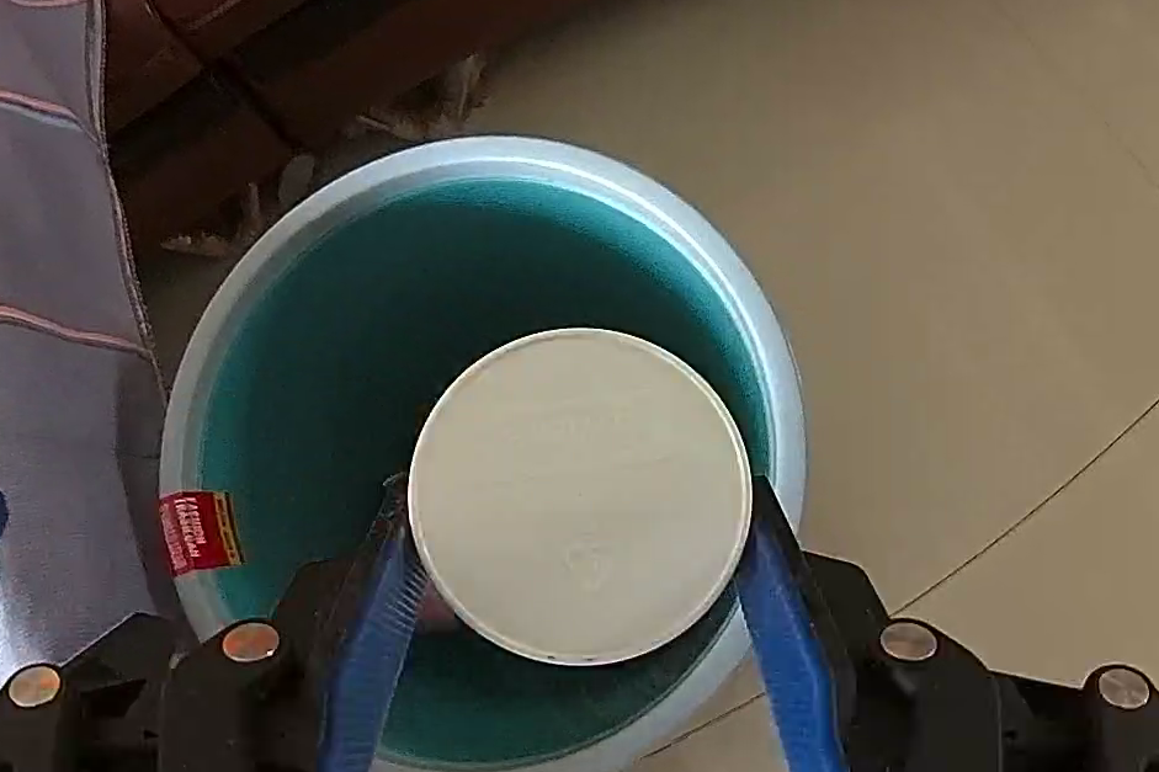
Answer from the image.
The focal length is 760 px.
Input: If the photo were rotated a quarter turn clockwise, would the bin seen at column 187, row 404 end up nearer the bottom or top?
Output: Top
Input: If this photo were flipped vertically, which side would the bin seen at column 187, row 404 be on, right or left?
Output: Left
